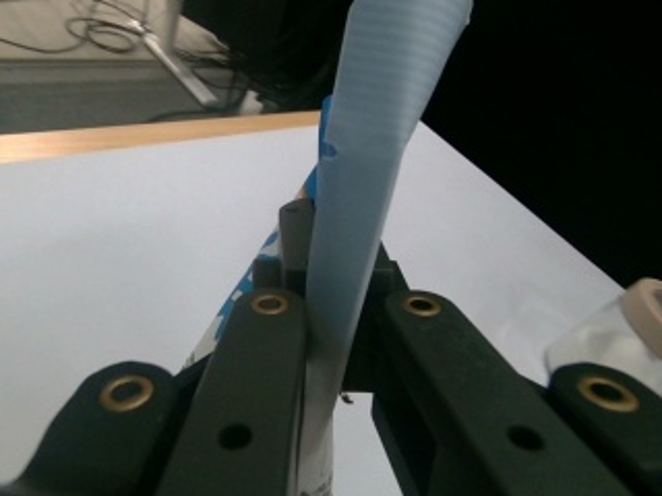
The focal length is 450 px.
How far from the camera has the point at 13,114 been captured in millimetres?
1210

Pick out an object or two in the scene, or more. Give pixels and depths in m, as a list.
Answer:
- pouch (373,145): 0.067 m

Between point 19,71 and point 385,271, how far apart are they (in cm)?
173.5

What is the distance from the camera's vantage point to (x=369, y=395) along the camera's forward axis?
0.280 m

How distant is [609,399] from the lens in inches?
2.60

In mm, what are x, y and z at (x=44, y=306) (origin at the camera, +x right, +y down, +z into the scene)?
(-150, 31, 220)

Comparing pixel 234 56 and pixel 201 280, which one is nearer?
pixel 201 280

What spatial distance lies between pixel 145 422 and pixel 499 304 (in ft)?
1.311

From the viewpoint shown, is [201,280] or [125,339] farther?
[201,280]

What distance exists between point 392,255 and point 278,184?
0.381 ft

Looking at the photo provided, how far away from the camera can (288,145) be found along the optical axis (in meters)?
0.446

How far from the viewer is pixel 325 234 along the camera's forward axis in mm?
75

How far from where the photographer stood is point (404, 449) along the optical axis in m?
0.075

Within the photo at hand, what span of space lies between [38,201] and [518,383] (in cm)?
29.4

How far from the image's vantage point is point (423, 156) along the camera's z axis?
1.865ft

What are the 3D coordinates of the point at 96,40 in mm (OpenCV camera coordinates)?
(-948, -842, 1714)

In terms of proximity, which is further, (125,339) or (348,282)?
(125,339)

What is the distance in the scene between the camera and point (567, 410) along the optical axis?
0.062m
